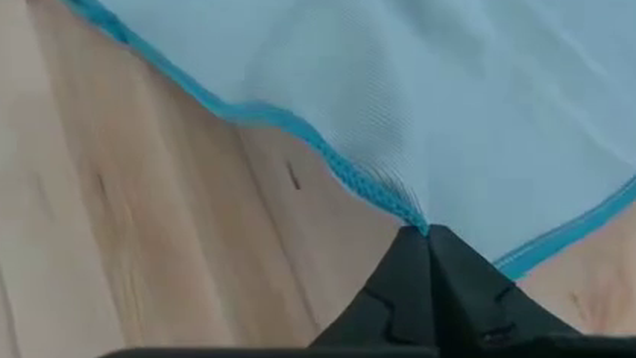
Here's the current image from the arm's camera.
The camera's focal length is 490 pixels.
Question: does the spot at x=52, y=249 sit further than 17 centimetres away from the lens
Answer: Yes

Question: Find the real distance, not the image one, between the spot at x=52, y=249 and the spot at x=494, y=166. I need it in centimetres. Leave out the unit.
Answer: 20.3

Question: Find the depth of the spot at x=31, y=31. I need it in centimetres. Leave out the unit.
Answer: 26.8

Question: dist the spot at x=469, y=331 to the spot at x=236, y=287 (centimetres)? Leave out the unit.
Answer: 16.7

